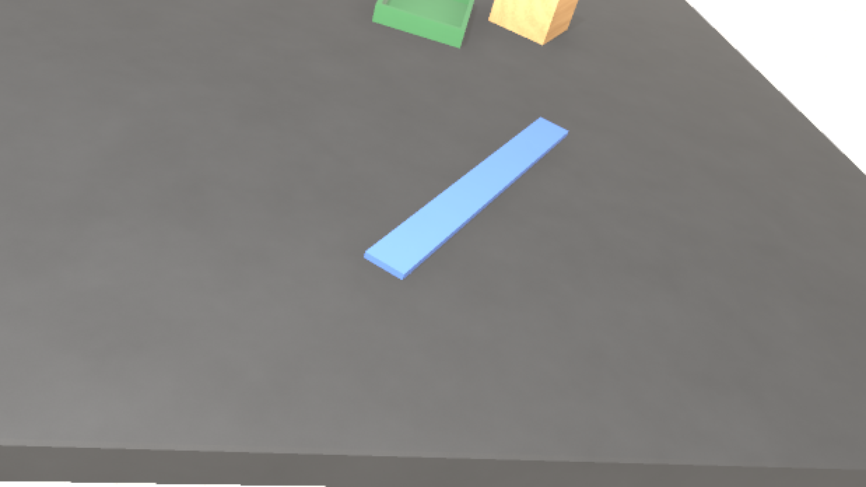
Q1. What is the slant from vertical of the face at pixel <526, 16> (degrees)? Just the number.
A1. 0

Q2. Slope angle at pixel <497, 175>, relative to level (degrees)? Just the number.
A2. 0

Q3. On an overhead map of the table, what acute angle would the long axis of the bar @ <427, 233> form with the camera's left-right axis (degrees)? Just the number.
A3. 60

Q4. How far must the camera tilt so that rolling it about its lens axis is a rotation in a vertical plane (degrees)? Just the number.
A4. 36

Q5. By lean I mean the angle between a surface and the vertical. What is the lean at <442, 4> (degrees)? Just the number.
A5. 89

